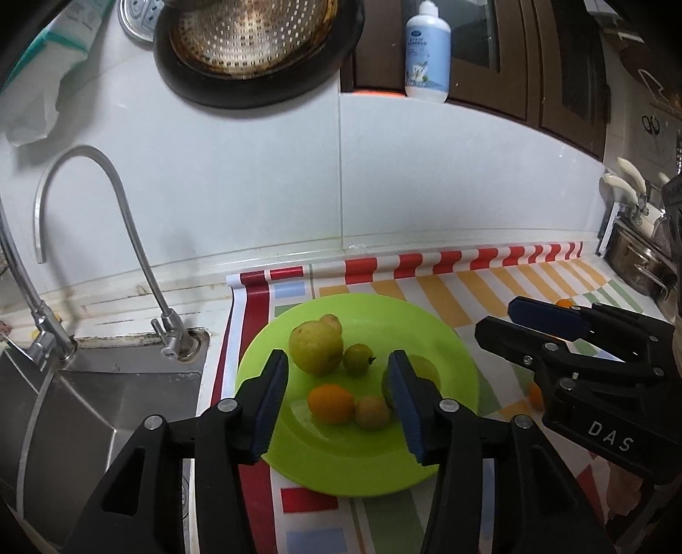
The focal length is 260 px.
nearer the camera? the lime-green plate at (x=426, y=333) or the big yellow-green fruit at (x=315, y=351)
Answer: the big yellow-green fruit
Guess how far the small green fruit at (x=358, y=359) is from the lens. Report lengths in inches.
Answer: 8.9 inches
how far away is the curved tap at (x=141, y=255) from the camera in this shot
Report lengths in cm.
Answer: 20.2 centimetres
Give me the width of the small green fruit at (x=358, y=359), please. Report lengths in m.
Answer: 0.026 metres
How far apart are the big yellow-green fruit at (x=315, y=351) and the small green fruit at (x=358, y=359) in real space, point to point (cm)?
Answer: 3.9 centimetres
